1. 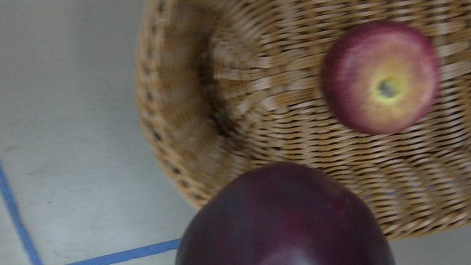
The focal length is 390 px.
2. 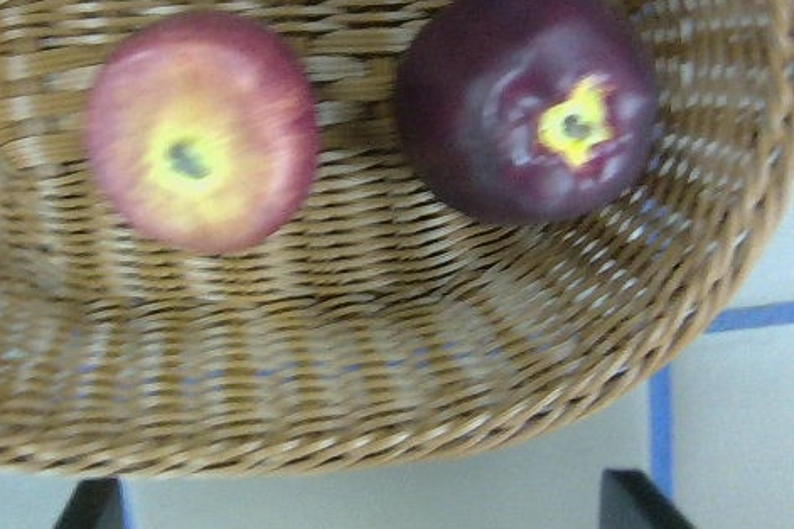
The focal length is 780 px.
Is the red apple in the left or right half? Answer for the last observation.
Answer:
left
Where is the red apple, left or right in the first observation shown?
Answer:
right
